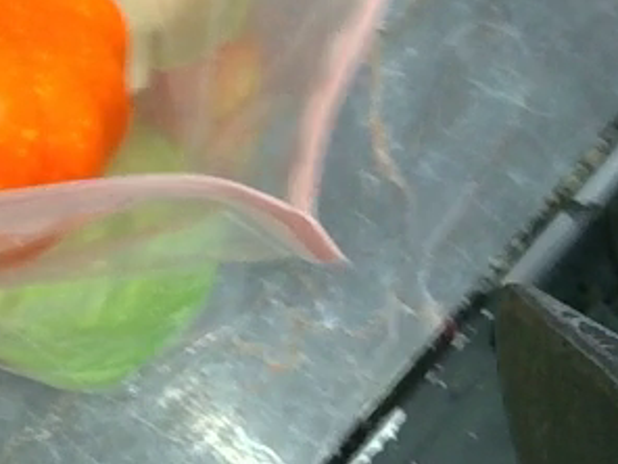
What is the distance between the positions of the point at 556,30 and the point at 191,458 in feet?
0.923

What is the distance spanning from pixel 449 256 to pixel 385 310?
0.042m

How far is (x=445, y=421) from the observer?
1.297ft

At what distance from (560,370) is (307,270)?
271 mm

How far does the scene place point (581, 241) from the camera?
43.3cm

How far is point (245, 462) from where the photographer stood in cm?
36.4

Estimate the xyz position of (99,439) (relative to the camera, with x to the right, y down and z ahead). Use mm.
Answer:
(-82, 80, 347)

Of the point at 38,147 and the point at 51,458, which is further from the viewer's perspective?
the point at 51,458

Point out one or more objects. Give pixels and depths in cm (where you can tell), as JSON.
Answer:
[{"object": "zipper", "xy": [36, 207], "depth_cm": 13.7}, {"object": "green cabbage", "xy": [99, 325]}]

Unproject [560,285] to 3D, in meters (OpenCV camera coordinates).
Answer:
(0.114, 0.024, 0.423)

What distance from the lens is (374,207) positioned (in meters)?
0.409

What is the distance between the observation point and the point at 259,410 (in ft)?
1.216

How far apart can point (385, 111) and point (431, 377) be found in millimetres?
122

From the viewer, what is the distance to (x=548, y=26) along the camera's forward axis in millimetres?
467

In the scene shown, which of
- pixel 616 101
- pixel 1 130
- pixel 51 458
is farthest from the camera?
pixel 616 101

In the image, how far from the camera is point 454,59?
17.40 inches

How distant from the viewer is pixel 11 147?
15.8cm
